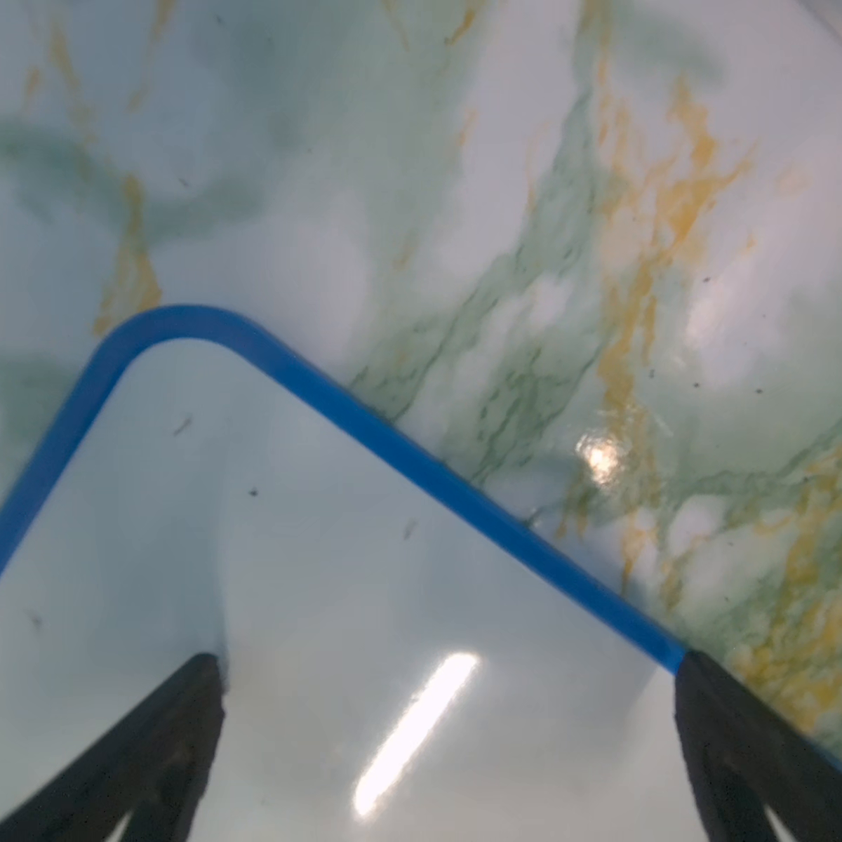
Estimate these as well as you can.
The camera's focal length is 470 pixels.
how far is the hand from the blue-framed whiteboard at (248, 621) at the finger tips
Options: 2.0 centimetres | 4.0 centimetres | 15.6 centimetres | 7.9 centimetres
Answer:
4.0 centimetres
